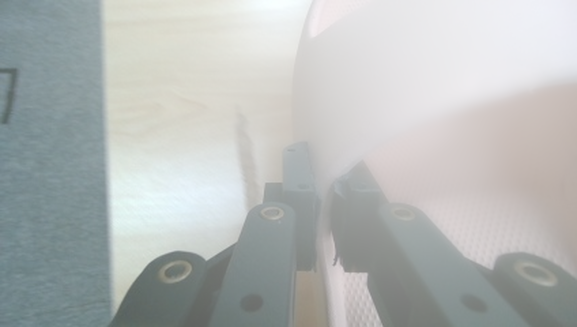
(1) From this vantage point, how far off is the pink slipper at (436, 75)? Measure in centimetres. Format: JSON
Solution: {"result_cm": 7.6}
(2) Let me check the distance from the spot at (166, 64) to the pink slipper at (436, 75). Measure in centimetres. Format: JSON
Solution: {"result_cm": 15.8}
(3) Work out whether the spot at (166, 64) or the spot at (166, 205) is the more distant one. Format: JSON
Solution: {"result": "spot at (166, 64)"}
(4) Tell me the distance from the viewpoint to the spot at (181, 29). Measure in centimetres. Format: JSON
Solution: {"result_cm": 19.1}
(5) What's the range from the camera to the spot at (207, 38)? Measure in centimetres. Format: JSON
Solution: {"result_cm": 19.3}
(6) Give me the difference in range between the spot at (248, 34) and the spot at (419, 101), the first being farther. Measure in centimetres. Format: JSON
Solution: {"result_cm": 12.5}
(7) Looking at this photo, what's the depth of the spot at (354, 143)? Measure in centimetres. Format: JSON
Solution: {"result_cm": 8.6}
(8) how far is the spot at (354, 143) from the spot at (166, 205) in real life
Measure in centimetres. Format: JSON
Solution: {"result_cm": 11.1}
